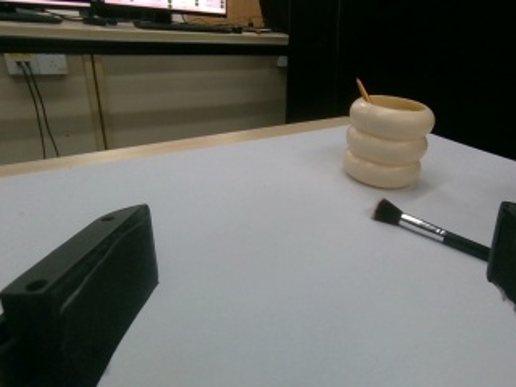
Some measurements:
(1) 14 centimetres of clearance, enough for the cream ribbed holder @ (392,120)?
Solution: yes
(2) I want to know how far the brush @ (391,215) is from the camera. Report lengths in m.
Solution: 0.36 metres
